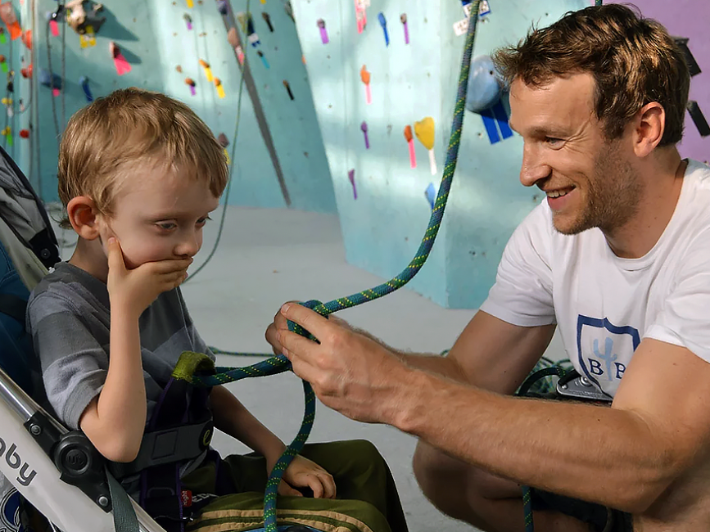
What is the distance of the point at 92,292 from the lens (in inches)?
38.8

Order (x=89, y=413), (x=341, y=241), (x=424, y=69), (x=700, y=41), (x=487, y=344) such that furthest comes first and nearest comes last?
(x=341, y=241) → (x=424, y=69) → (x=700, y=41) → (x=487, y=344) → (x=89, y=413)

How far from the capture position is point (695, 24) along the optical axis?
2329 millimetres

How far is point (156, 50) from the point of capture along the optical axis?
6028 mm

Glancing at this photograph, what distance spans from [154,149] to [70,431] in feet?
1.12

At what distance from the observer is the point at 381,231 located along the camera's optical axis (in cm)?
367

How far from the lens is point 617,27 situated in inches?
45.2

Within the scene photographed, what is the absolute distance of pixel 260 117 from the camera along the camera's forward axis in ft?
18.8

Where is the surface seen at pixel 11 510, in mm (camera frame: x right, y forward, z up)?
(-408, 915, -291)

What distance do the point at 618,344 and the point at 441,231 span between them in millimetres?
1893

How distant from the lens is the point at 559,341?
2.82 metres

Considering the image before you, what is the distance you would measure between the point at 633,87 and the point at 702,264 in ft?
0.92

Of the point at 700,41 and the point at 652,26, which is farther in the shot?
the point at 700,41

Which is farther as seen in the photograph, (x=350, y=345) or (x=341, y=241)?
(x=341, y=241)

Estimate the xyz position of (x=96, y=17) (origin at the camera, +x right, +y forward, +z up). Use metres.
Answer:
(-1.94, 5.77, 1.87)

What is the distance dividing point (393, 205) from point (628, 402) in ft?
8.50

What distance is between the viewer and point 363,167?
375 cm

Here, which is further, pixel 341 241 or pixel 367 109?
pixel 341 241

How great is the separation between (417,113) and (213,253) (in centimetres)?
157

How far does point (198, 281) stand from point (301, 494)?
9.23ft

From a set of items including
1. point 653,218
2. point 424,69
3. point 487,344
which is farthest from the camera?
point 424,69

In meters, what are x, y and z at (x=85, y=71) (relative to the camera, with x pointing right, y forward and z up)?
(-2.08, 5.94, 1.50)

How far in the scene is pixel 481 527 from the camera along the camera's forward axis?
149 centimetres
